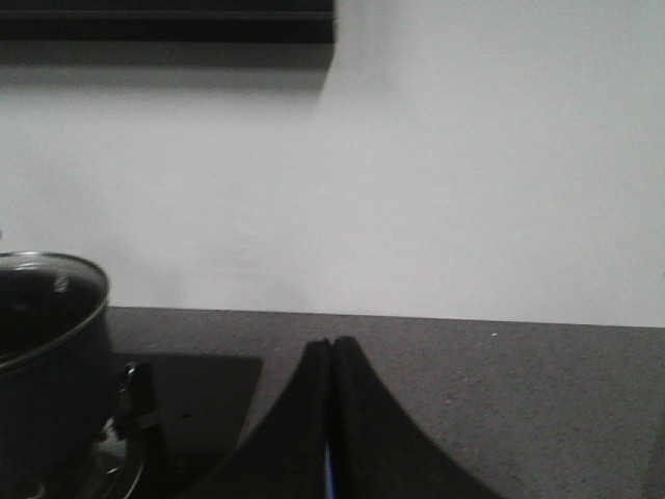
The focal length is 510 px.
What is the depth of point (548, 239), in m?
0.576
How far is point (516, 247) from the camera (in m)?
0.580
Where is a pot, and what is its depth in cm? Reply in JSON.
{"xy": [58, 389], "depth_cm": 29.6}
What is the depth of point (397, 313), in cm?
61.1
